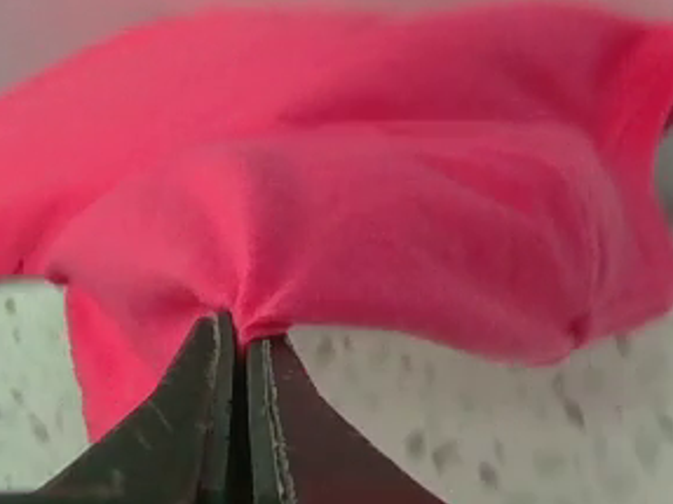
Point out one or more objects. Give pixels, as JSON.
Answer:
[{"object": "shirt", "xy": [374, 184]}]

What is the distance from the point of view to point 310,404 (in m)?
0.106

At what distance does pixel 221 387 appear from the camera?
0.111m

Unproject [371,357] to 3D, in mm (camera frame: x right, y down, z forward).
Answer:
(24, 75, 671)

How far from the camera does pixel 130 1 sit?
0.577 meters

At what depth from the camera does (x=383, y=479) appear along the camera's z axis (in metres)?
0.086

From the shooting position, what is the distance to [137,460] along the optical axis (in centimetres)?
8.7

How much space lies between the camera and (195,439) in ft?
0.306

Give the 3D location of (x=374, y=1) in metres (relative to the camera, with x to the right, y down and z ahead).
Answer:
(0.021, -0.145, 0.536)

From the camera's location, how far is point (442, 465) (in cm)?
60.0

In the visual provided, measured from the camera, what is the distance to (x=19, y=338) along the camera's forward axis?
0.899m
